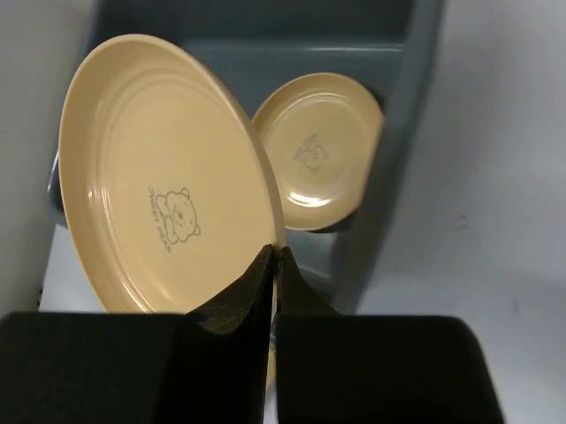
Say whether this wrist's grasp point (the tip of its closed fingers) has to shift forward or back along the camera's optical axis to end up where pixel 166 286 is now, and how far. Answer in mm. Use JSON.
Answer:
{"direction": "forward", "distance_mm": 88}

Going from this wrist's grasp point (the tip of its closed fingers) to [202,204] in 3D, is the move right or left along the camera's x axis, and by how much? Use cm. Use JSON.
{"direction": "left", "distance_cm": 4.7}

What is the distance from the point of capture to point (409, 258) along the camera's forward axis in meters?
0.387

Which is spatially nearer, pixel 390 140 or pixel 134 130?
pixel 134 130

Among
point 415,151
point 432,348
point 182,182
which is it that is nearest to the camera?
point 432,348

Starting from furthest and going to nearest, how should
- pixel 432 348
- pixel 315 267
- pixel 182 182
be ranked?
pixel 315 267, pixel 182 182, pixel 432 348

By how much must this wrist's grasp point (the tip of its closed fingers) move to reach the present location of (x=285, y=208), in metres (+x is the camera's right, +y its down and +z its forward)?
(-0.001, -0.021, 0.302)

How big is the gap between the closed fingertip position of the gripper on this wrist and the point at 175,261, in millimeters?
108

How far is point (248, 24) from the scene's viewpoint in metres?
0.484

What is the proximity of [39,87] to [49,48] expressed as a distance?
8.9cm

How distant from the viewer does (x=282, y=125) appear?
464 mm

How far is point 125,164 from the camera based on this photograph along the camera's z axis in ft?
0.777

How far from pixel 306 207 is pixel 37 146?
2.253ft

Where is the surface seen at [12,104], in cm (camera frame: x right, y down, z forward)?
(-58.1, -21.9, 71.7)

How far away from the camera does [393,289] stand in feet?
1.287

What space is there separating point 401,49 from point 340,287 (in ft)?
0.996

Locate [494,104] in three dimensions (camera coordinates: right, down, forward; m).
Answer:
(0.217, -0.112, 0.365)

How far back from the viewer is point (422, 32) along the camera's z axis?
25.9cm

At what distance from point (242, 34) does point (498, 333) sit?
19.86 inches

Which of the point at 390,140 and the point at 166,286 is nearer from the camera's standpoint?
the point at 166,286

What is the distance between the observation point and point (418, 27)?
260 mm

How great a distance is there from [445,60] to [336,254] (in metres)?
0.260

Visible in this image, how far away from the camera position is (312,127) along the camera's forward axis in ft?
1.461

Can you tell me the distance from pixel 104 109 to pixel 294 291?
0.199 m

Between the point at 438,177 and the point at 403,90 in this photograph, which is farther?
the point at 438,177

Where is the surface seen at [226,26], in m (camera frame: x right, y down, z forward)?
(-0.094, -0.269, 0.508)

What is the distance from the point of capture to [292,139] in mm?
458
